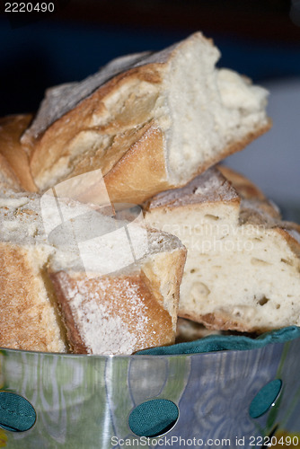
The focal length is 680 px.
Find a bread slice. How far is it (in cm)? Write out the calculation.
Pixel: (145, 122)
Edges: (29, 151), (266, 92)
Size in the image = √((266 − 29)² + (151 − 92)²) = 244 px
Physical size ≈ 11.4 cm
Distance = focal length × physical size / size in the image = 680 × 11.4 / 244 = 31.8 cm
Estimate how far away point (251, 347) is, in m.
0.252
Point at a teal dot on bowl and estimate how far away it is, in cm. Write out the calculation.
Pixel: (154, 418)
Edges: (129, 426), (177, 409)
Size in the image = √((177 − 129)² + (426 − 409)²) = 51 px
Physical size ≈ 1.8 cm
Distance = focal length × physical size / size in the image = 680 × 1.8 / 51 = 24.0 cm
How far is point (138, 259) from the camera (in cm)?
26.9
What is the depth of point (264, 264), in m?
0.307
